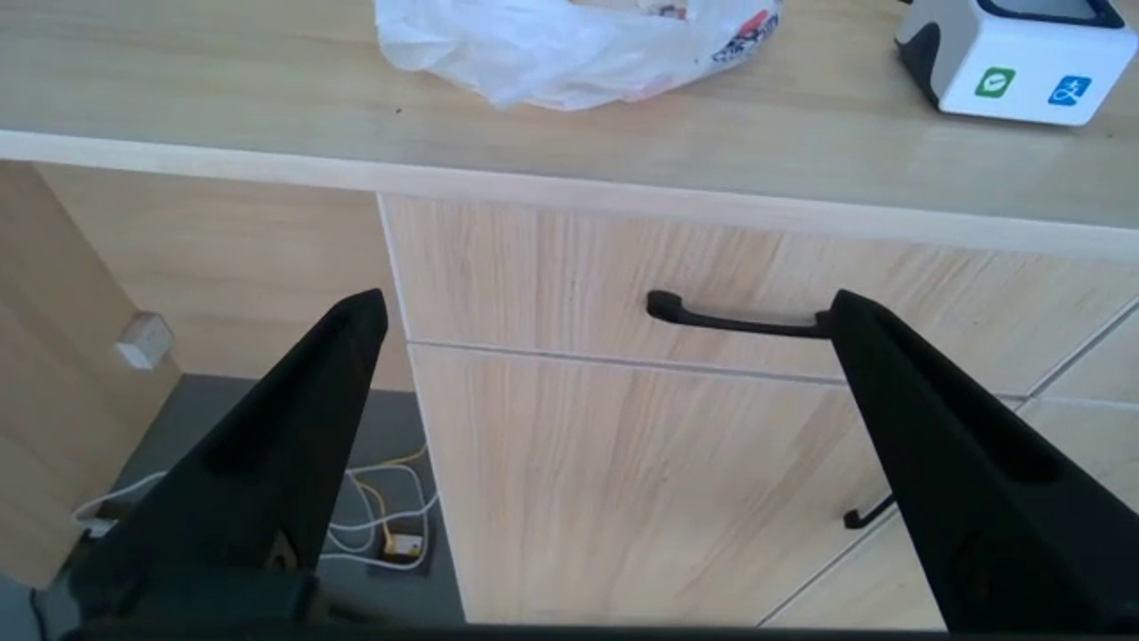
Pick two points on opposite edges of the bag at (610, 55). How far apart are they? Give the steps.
True size ~ 20.9 cm
Edges: (385, 55), (751, 55)
Apparent size = 751 - 385 = 366 px
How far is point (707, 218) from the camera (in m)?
0.30
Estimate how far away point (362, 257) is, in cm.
100.0
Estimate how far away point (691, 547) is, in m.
0.63
